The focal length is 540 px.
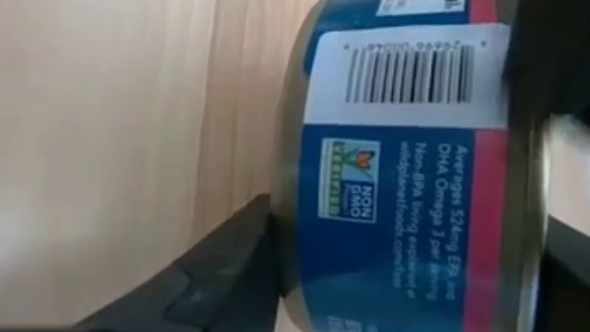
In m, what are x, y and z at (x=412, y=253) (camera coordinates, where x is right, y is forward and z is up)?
(0.018, 0.083, -0.014)

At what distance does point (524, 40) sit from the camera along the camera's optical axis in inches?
2.74

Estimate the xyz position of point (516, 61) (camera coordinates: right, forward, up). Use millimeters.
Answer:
(31, 72, 15)

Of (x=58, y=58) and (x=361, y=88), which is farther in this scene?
(x=58, y=58)

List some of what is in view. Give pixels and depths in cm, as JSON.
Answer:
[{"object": "tilted can", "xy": [413, 177], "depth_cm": 8.2}]

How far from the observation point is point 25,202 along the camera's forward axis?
102mm

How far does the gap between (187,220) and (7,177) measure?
0.123ft

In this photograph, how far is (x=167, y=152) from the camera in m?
0.123

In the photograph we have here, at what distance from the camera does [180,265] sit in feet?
0.253

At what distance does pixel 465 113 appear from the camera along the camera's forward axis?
0.080m

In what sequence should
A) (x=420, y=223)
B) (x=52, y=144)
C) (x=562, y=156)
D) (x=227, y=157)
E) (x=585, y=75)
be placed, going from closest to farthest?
1. (x=585, y=75)
2. (x=420, y=223)
3. (x=52, y=144)
4. (x=227, y=157)
5. (x=562, y=156)

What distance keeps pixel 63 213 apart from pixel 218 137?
4.0 centimetres

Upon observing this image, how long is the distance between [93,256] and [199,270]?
0.042 metres

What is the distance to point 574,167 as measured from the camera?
291 millimetres

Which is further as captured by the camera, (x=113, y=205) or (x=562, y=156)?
(x=562, y=156)

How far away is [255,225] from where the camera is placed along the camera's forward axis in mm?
91

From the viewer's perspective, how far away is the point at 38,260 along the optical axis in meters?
0.102

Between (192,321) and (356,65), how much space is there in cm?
4.9
